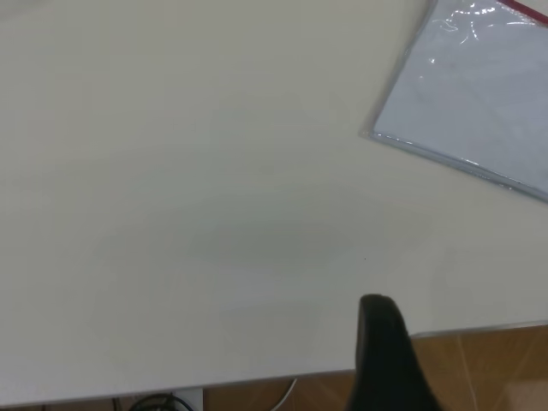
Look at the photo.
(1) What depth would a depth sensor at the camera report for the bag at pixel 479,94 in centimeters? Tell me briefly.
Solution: Its depth is about 56.7 centimetres.
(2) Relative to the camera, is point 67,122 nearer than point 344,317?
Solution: No.
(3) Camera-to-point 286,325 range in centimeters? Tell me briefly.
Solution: About 47.2 centimetres from the camera.
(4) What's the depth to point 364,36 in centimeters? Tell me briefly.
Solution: 60.8 centimetres, roughly.
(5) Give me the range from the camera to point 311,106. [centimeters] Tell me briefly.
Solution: It's 56.9 centimetres away.
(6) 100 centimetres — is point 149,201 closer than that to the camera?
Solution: Yes.
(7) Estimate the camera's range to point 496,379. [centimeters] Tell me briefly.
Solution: Point 496,379 sits about 146.5 centimetres away.
